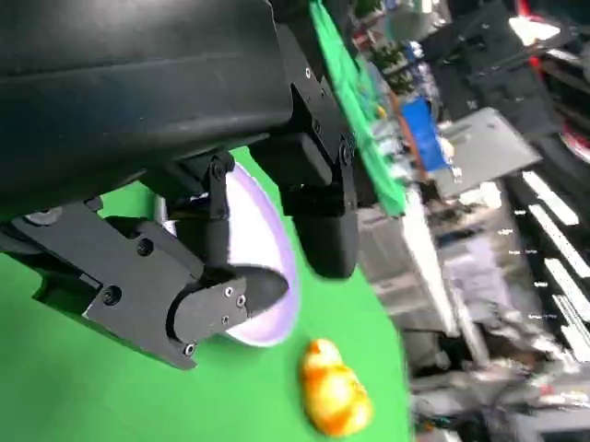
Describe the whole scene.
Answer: A black robot gripper reaches over a bright green surface, with a pale pinkish-purple dish partly hidden behind its fingers. A lumpy yellow and orange item lies on the green surface near the bottom of the view. The background is a blurry, cluttered room with bright strip lights on the right.
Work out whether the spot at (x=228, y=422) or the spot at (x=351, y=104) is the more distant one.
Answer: The spot at (x=351, y=104).
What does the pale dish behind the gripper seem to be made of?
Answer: It looks like smooth plastic.
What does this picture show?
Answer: It shows a close view of a black robotic gripper above a green tabletop that holds a pale dish and a yellow-orange item.
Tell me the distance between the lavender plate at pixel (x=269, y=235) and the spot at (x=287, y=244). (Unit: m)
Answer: 0.024 m.
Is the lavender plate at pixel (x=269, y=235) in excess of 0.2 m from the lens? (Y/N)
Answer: Y.
